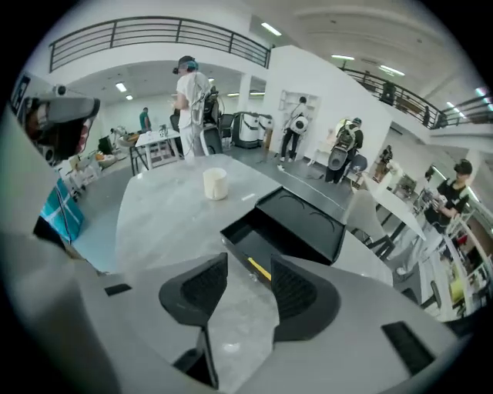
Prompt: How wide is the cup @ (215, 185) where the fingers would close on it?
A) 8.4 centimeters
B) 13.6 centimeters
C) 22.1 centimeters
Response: A) 8.4 centimeters

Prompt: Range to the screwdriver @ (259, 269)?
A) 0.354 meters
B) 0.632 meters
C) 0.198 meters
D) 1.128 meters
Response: C) 0.198 meters

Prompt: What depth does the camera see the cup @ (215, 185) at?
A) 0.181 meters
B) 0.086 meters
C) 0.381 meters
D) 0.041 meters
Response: C) 0.381 meters

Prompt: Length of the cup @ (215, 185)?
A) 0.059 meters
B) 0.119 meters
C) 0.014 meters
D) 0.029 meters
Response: B) 0.119 meters

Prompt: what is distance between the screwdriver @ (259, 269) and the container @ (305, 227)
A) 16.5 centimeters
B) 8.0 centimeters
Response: A) 16.5 centimeters

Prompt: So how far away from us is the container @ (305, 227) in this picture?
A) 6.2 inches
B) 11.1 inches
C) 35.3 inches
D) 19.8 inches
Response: B) 11.1 inches

